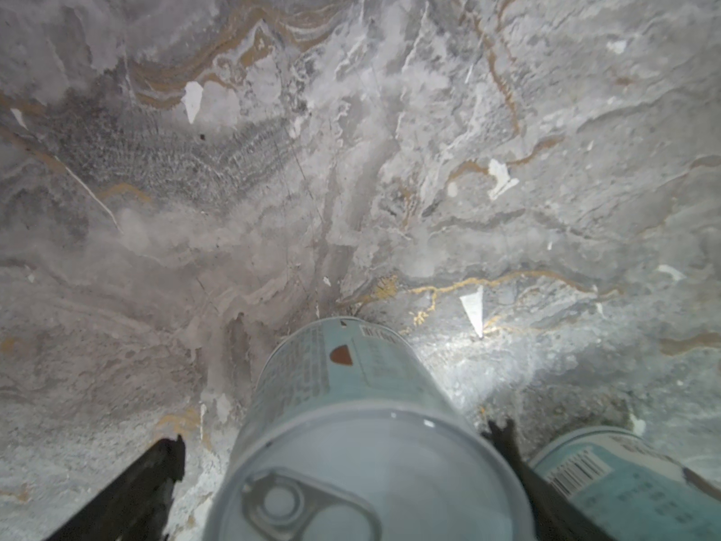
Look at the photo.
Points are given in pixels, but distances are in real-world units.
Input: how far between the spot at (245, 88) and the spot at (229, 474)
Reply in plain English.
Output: In the real scene, the spot at (245, 88) and the spot at (229, 474) are separated by 11.3 centimetres, point to point.
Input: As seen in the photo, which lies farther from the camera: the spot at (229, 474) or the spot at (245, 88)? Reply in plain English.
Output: Of the spot at (229, 474) and the spot at (245, 88), the one sitting further away is the spot at (245, 88).
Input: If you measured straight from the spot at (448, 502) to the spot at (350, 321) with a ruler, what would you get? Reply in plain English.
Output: The distance of the spot at (448, 502) from the spot at (350, 321) is about 6.3 centimetres.
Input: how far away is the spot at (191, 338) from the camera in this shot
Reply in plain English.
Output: Seen from the camera, the spot at (191, 338) lies at a depth of 11.4 centimetres.
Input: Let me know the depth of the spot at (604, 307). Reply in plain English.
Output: The depth of the spot at (604, 307) is 14.0 centimetres.
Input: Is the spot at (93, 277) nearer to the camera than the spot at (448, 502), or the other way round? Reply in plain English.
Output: Checking the spot at (448, 502) against the spot at (93, 277), the one with less depth is the spot at (448, 502).
